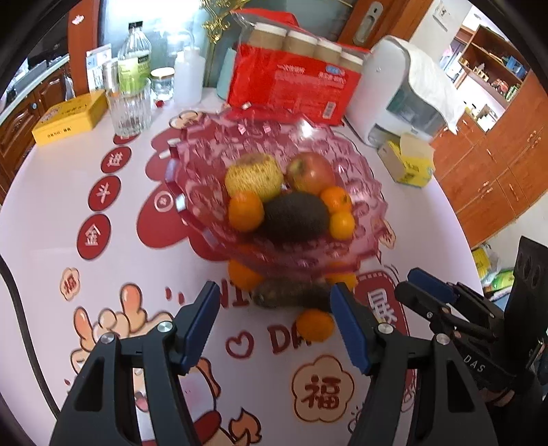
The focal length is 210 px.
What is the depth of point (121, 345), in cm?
6.1
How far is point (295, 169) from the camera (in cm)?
26.7
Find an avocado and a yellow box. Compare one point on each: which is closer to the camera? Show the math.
Avocado: pixel (295, 217), depth ≈ 21.2 cm
Yellow box: pixel (410, 161), depth ≈ 39.3 cm
Comparison: 21.2 < 39.3
Closer to the camera: avocado
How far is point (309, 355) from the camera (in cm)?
20.2
